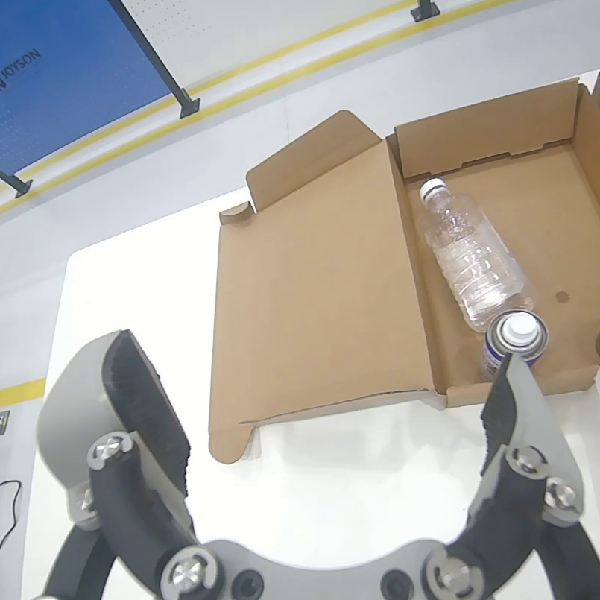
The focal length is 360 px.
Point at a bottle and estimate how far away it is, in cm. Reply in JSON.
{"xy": [483, 274], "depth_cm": 33.7}
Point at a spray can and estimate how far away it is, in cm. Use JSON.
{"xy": [516, 332], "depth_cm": 25.9}
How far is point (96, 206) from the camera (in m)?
2.123
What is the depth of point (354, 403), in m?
0.345
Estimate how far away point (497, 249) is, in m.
0.340
